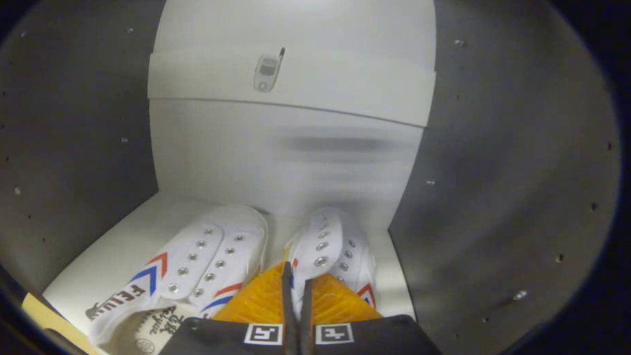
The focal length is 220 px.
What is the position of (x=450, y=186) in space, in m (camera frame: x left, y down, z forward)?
(-0.108, 0.009, 0.157)

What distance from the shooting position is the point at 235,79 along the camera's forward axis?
208 mm

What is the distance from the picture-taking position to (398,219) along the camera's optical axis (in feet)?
0.827

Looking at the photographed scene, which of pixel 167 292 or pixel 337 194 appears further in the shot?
pixel 337 194

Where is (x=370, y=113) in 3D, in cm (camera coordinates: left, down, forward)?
(-5.8, -7.5, 21.8)

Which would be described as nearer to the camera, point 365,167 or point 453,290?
point 453,290

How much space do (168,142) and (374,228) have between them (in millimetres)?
299

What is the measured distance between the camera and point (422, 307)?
14.1 cm

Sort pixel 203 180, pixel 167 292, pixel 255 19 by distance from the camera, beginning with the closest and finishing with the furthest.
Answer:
pixel 167 292 → pixel 255 19 → pixel 203 180

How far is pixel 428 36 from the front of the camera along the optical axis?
173 millimetres

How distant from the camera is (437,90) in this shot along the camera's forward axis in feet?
0.604

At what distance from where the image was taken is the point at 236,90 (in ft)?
0.699

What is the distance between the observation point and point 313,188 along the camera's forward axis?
26.2cm

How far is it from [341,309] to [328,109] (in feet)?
0.653

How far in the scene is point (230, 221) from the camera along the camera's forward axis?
0.201 m

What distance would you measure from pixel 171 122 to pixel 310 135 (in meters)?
0.176

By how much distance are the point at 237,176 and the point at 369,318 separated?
0.229 m

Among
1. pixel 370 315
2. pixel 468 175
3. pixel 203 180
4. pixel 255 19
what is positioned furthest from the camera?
pixel 203 180

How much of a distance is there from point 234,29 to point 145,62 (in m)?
0.127

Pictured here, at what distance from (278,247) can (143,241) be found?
15.4cm

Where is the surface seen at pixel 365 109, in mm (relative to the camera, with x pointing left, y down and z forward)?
(-52, -79, 216)

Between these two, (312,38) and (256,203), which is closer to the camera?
(312,38)

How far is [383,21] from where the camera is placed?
0.172 meters
